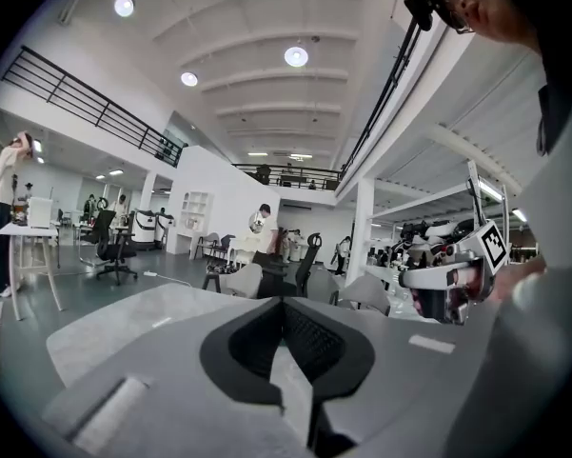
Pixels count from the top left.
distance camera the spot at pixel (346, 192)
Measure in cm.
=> 380.3 cm.
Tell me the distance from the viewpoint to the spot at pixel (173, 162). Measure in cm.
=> 463.5 cm.
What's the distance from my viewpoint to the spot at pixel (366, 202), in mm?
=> 2582 mm.
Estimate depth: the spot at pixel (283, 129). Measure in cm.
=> 636.3 cm.
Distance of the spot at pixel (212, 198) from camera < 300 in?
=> Yes.
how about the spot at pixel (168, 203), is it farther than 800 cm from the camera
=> No.
